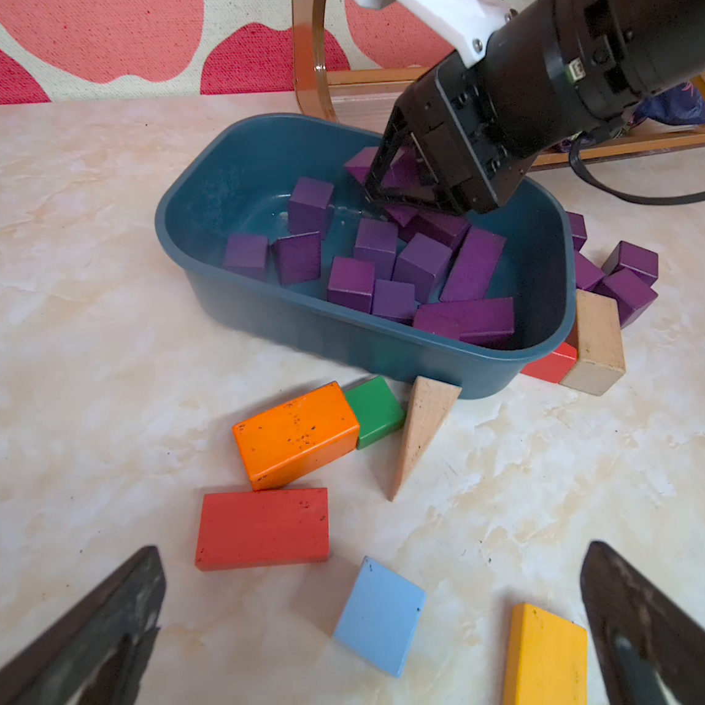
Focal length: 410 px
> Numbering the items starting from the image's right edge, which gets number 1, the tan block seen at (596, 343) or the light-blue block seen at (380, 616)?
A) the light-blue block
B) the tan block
B)
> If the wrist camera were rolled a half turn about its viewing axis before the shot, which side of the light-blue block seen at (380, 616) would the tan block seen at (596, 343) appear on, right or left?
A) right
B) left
B)
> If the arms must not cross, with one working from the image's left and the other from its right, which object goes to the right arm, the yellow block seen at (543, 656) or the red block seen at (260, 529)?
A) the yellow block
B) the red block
A)
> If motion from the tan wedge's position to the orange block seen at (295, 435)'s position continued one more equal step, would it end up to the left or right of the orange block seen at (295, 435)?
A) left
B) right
A)
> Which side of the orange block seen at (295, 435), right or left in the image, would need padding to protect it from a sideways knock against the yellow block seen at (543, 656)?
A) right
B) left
A)
